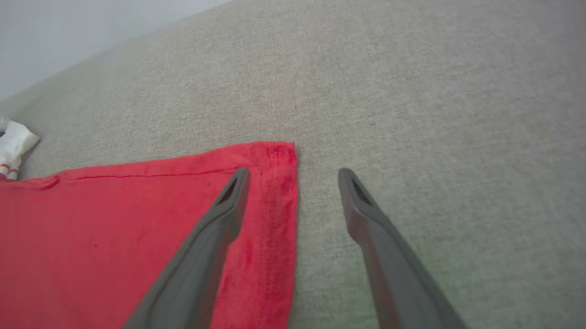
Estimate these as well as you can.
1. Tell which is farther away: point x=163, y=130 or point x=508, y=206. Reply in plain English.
It would be point x=163, y=130.
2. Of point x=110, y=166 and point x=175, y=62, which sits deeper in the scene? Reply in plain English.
The farther one is point x=175, y=62.
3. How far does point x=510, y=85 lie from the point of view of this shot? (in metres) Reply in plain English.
That's 0.127 metres.
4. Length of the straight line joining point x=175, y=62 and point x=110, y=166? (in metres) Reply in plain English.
Around 0.126 metres.
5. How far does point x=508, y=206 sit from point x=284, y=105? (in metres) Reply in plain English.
approx 0.137 metres
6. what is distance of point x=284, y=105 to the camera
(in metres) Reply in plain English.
Maybe 0.159 metres.
